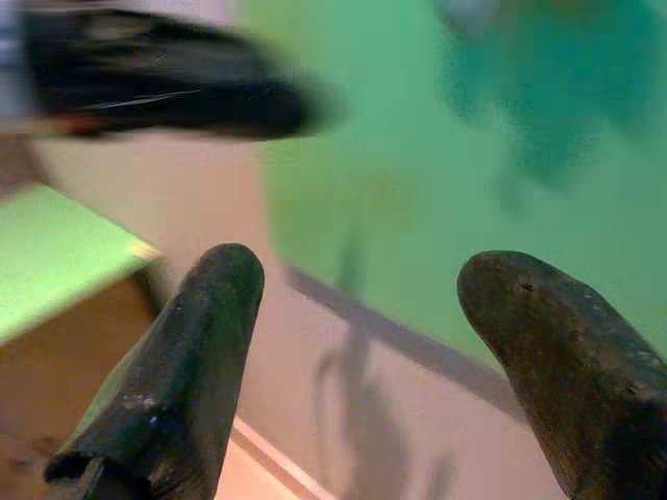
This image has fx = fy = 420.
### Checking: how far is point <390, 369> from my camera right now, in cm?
35.8 cm

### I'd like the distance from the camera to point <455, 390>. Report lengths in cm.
29.8 cm

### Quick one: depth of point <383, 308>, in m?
0.303 m

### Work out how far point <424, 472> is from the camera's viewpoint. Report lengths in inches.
16.3 in

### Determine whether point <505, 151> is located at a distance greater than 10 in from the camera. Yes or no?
no

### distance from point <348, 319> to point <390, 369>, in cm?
5.6 cm

